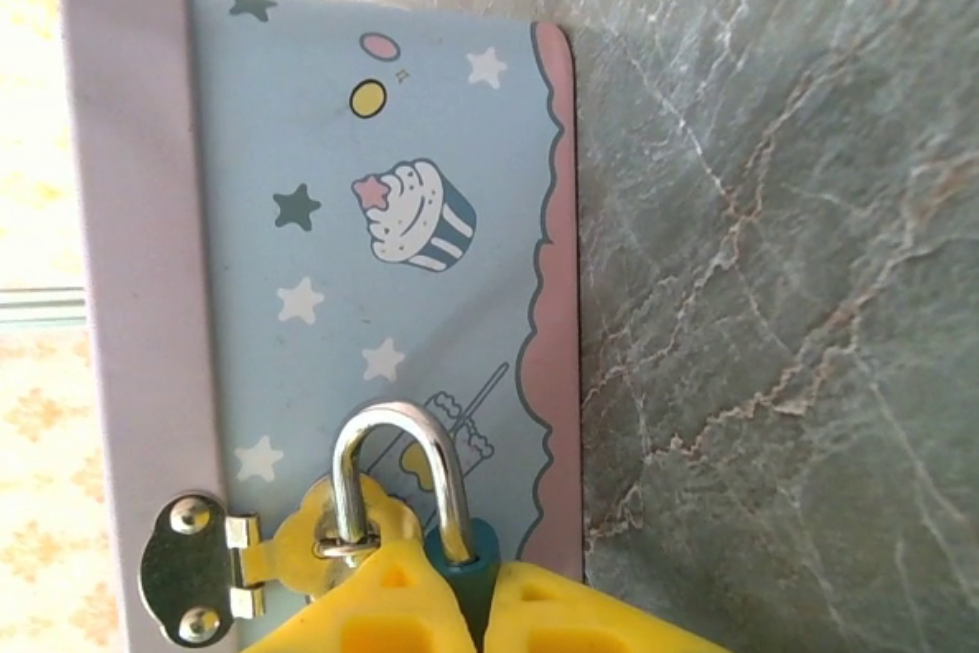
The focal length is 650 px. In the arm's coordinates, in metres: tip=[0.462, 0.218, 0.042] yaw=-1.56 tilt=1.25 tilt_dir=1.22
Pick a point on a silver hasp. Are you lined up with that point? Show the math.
Silver hasp: pixel (190, 571)
Going straight down, the gripper lands at: (636, 563)
Gap right in the picture ≈ -0.015 m
Gap up in the picture ≈ 0.003 m
Picture right, in the arm's axes = (cos(yaw), sin(yaw)) = (cos(-1.56), sin(-1.56)) = (0.011, -1.000)
Picture up, in the arm's axes = (-sin(yaw), cos(yaw)) = (1.000, 0.011)
Move = gap right × picture right + gap up × picture up = -0.015 × (0.011, -1.000) + 0.003 × (1.000, 0.011) = (0.003, 0.015) m
Target = tip + move = (0.462, 0.218) + (0.003, 0.015) = (0.465, 0.233) m
Length of the move = √(0.003² + 0.015²) = 0.015 m
Lined up (within 0.02 m)? 0.015 < 0.02, so yes
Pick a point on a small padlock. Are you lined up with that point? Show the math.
Small padlock: pixel (398, 419)
Going straight down, the gripper lands at: (636, 563)
Gap right in the picture ≈ -0.006 m
Gap up in the picture ≈ 0.025 m
Picture right, in the arm's axes = (cos(yaw), sin(yaw)) = (cos(-1.56), sin(-1.56)) = (0.011, -1.000)
Picture up, in the arm's axes = (-sin(yaw), cos(yaw)) = (1.000, 0.011)
Move = gap right × picture right + gap up × picture up = -0.006 × (0.011, -1.000) + 0.025 × (1.000, 0.011) = (0.025, 0.006) m
Target = tip + move = (0.462, 0.218) + (0.025, 0.006) = (0.487, 0.224) m
Length of the move = √(0.025² + 0.006²) = 0.026 m
Lined up (within 0.02 m)? 0.026 ≥ 0.02, so no
